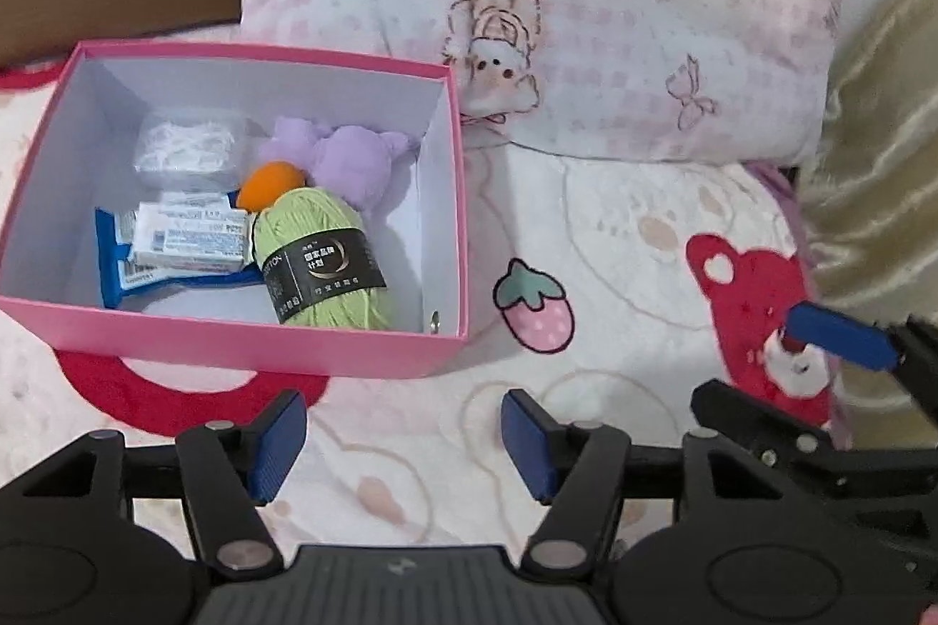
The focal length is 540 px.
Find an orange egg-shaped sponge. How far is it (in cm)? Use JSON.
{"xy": [275, 178], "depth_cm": 37.0}
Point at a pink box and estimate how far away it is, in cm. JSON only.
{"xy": [44, 268], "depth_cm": 31.1}
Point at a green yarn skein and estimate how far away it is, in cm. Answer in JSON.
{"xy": [306, 210], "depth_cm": 33.6}
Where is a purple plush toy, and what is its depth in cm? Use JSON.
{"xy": [350, 162], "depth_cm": 39.8}
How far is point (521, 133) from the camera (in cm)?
45.9
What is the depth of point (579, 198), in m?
0.468
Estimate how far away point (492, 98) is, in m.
0.430
